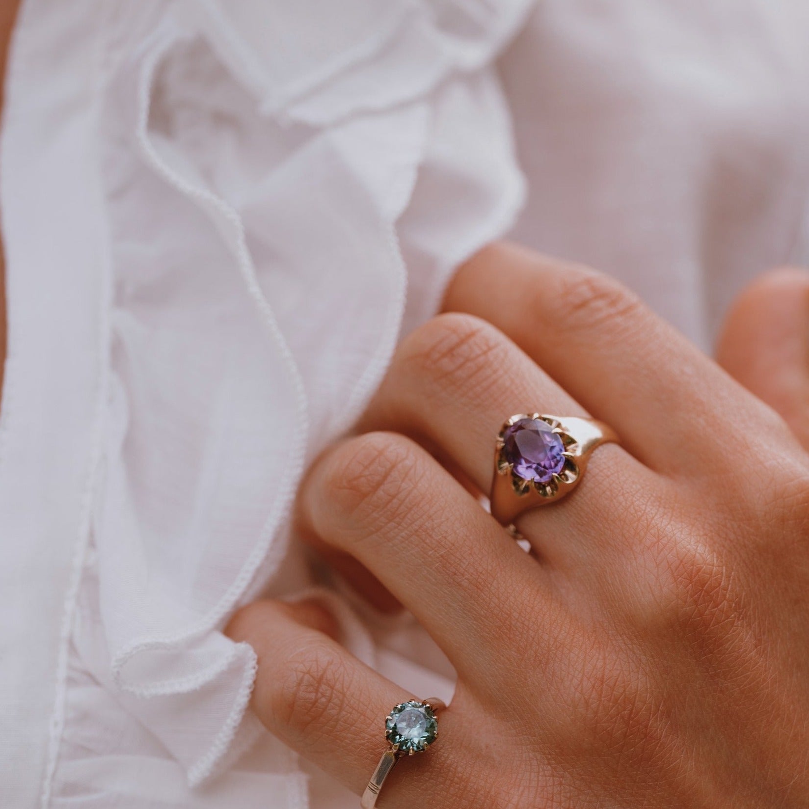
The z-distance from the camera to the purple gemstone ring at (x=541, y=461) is 25.9 cm.
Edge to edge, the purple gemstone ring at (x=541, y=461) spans 2.0 cm.
